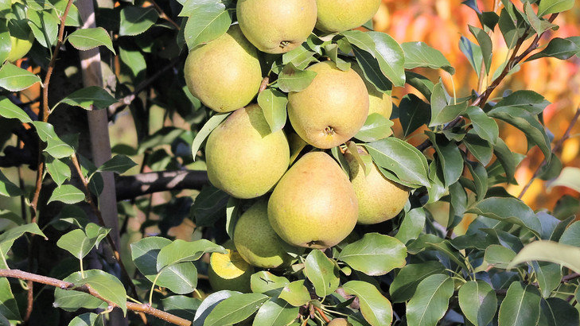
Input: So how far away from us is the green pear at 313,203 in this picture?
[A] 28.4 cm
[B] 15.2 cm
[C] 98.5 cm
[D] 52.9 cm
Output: [C] 98.5 cm
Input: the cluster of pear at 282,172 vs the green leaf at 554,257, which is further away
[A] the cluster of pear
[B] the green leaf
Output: [A] the cluster of pear
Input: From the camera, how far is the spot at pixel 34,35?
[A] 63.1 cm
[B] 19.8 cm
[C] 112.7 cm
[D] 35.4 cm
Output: [C] 112.7 cm
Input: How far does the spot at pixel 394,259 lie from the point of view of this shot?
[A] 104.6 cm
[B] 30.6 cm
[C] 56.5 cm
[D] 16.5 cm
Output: [A] 104.6 cm
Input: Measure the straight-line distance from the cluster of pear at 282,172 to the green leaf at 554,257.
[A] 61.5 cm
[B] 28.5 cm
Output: [B] 28.5 cm
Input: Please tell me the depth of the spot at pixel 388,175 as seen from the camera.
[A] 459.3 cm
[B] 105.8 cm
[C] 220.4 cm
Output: [B] 105.8 cm
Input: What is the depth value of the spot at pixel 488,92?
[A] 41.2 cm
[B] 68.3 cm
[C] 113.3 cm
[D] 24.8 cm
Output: [C] 113.3 cm
